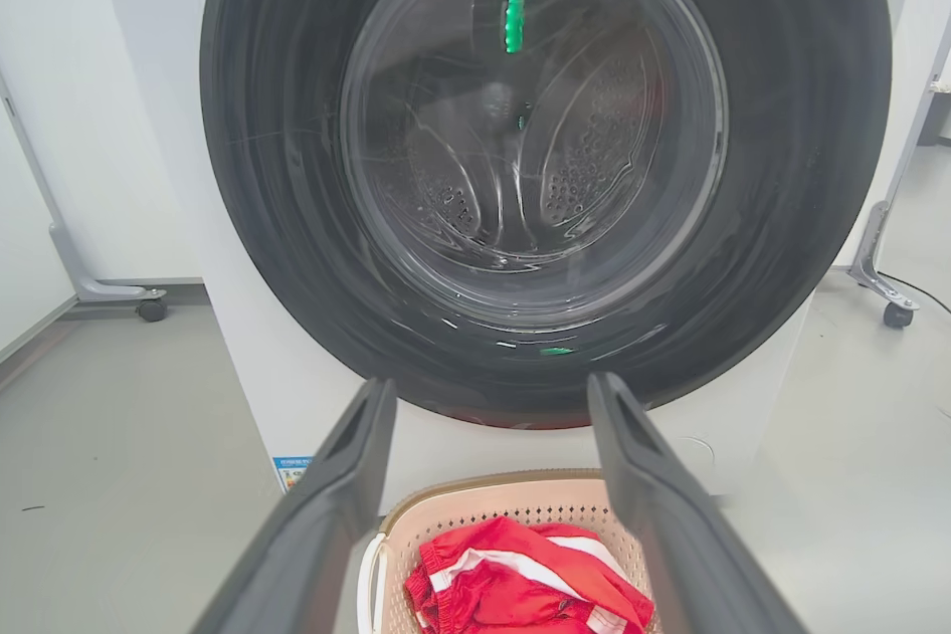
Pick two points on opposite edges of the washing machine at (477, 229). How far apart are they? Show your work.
True size: about 50.5 cm
Endpoints: (188, 229), (849, 229)
Apparent size = 849 - 188 = 661 px
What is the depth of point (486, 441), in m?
0.534
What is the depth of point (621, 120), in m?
0.397
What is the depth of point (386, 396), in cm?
9.2
